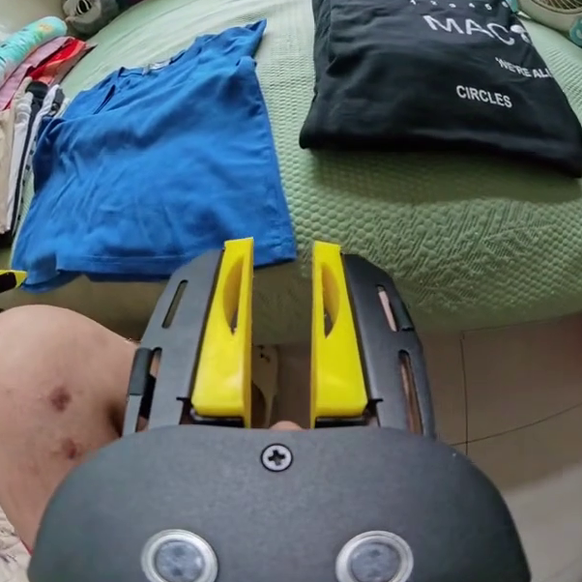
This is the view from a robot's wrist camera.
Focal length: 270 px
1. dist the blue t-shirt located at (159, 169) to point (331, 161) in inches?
7.3in
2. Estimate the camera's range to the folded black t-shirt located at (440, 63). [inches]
6.1in
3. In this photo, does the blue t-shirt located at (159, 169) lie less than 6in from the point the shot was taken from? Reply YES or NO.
NO
